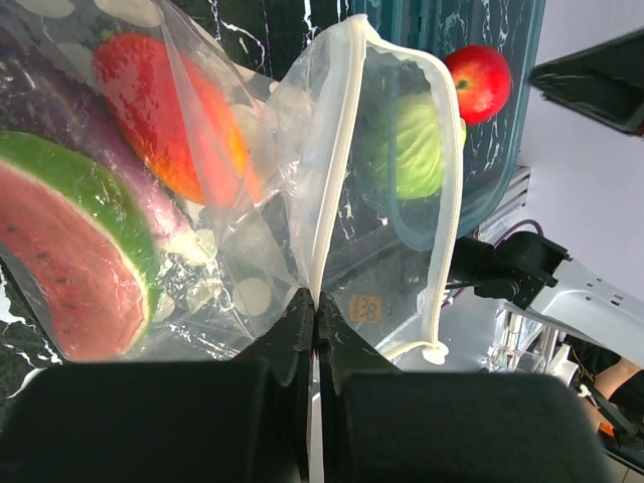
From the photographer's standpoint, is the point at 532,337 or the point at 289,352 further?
the point at 532,337

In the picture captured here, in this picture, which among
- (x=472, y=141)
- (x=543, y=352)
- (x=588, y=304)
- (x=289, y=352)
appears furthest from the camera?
(x=543, y=352)

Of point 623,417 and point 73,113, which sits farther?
point 623,417

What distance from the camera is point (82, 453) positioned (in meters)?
0.030

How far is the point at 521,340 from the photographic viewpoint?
40.58 inches

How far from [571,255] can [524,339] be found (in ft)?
1.222

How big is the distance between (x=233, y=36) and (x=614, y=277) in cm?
77.5

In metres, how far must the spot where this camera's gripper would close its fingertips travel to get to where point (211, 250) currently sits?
0.132

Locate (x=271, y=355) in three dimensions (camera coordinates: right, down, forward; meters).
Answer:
(-0.011, 0.024, 0.085)

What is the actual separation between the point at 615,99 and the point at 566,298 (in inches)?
9.94

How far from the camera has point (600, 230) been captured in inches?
27.79

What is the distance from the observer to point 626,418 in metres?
1.235

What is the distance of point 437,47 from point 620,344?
381mm

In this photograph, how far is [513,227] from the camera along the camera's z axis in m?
0.725

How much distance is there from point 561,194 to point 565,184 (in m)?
0.020

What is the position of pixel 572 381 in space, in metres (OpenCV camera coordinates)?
(0.839, 0.461, 1.309)

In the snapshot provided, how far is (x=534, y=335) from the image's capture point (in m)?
1.129

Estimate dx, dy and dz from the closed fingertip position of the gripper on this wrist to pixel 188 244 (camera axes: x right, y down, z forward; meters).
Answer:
(-0.084, -0.020, 0.100)

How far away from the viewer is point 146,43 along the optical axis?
0.211 m

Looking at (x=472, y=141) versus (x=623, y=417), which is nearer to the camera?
(x=472, y=141)

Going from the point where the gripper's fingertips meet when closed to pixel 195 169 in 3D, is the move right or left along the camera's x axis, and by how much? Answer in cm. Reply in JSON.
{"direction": "left", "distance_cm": 7.4}

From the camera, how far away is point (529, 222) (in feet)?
2.545

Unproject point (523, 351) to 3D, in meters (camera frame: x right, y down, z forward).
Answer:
(0.548, 0.291, 1.065)

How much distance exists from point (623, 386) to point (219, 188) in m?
1.517

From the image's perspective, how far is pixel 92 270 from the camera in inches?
8.01

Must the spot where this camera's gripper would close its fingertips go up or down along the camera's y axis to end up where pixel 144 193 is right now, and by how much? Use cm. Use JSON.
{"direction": "up", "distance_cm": 4.8}

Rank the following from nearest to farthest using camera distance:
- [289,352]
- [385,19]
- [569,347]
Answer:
1. [289,352]
2. [385,19]
3. [569,347]
